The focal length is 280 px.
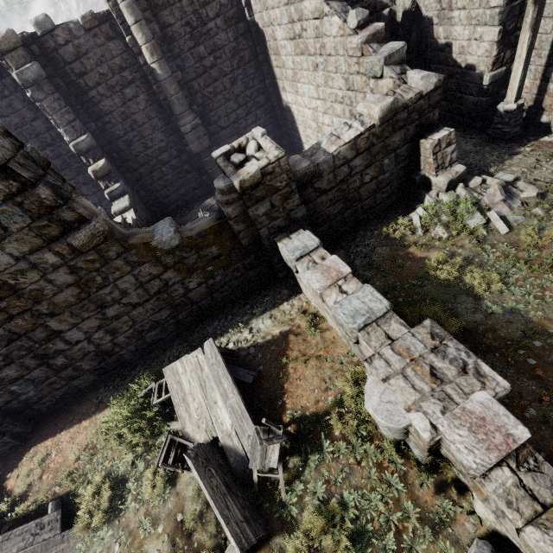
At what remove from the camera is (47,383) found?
7.30m

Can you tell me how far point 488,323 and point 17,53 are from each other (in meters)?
15.9

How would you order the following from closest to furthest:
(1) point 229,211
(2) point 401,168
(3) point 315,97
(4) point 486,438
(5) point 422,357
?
(4) point 486,438, (5) point 422,357, (1) point 229,211, (2) point 401,168, (3) point 315,97

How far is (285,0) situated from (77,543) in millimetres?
15606

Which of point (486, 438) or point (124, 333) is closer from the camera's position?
point (486, 438)

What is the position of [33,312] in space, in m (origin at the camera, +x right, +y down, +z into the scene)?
(-5.37, 0.79, 6.11)

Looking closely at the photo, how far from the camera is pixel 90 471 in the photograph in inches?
244

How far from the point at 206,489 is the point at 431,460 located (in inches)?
141

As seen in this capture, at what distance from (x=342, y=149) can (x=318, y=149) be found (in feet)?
1.98

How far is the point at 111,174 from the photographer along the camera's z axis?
38.3ft

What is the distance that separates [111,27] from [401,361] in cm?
1498

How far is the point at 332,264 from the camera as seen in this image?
18.9 feet

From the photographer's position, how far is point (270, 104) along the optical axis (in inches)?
567

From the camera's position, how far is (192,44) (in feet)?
38.7

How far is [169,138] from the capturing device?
13.4m

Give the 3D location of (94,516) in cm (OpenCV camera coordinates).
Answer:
(-350, 462, 532)

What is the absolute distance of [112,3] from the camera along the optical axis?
10047 mm

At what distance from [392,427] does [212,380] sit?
3.66m

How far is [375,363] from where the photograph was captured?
4215mm

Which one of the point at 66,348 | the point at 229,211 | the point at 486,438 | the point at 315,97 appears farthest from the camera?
the point at 315,97

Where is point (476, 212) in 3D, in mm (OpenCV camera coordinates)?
(5160, -1661, 7133)

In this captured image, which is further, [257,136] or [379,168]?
[379,168]

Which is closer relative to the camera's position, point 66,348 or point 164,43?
point 66,348
